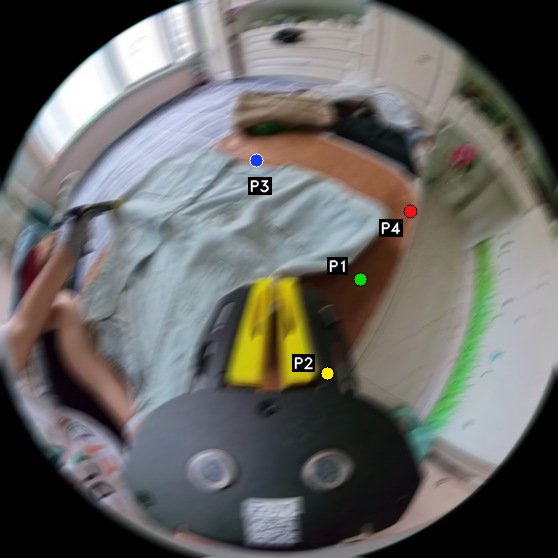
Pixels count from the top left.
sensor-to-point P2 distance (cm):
6.0
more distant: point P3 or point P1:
point P3
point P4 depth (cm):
27.3
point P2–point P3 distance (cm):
42.3
